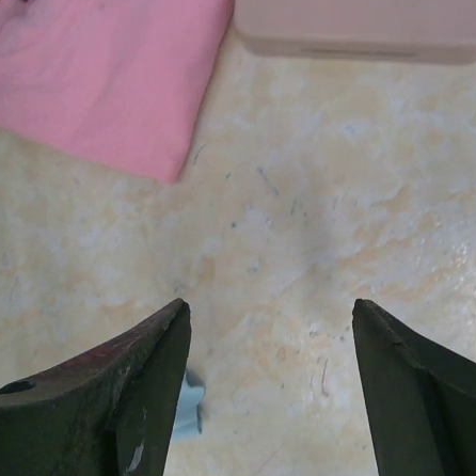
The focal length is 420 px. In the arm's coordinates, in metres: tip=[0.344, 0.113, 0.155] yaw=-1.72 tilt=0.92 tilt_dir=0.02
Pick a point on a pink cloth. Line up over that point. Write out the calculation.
Pink cloth: at (97, 75)
Where the gripper would land: (319, 285)
Gap right in the picture ~ -0.153 m
Gap up in the picture ~ 0.146 m
Picture right, in the arm's axes = (cos(yaw), sin(yaw)) = (cos(-1.72), sin(-1.72)) = (-0.149, -0.989)
Picture up, in the arm's axes = (-sin(yaw), cos(yaw)) = (0.989, -0.149)
Move = gap right * picture right + gap up * picture up = -0.153 * (-0.149, -0.989) + 0.146 * (0.989, -0.149) = (0.167, 0.130) m
Goal = tip + move = (0.344, 0.113) + (0.167, 0.130) = (0.511, 0.243) m
Distance to move = sqrt(0.167**2 + 0.130**2) = 0.212 m
Lined up before the move (within 0.02 m)? 0.212 >= 0.02, so no
